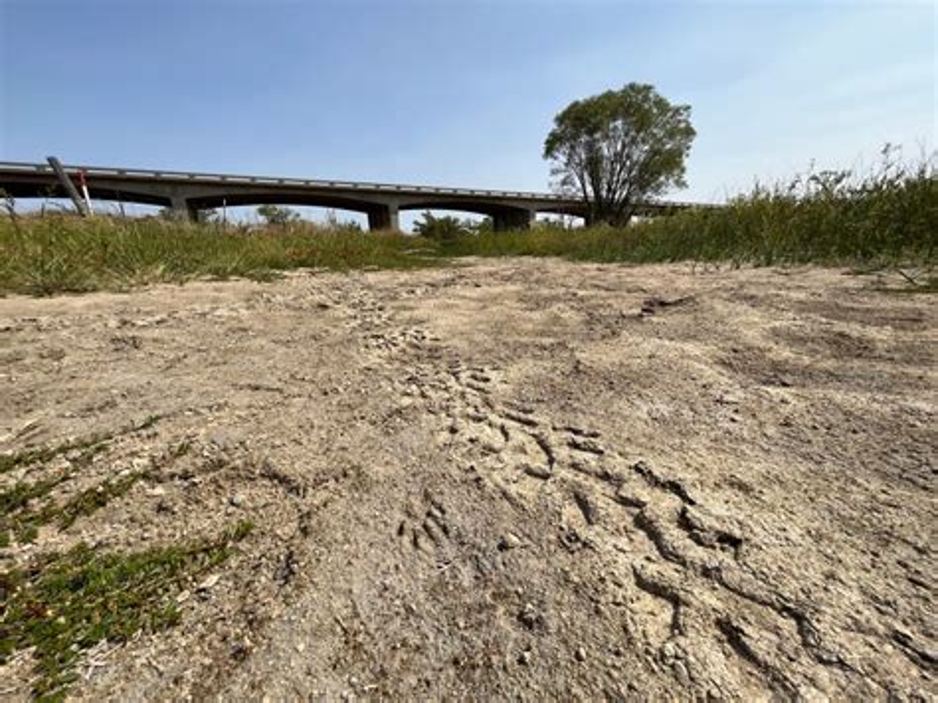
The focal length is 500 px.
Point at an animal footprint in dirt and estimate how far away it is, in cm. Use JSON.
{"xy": [426, 529], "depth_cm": 62.1}
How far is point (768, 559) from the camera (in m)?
0.55
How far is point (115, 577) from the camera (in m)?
0.56
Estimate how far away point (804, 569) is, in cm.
54.3
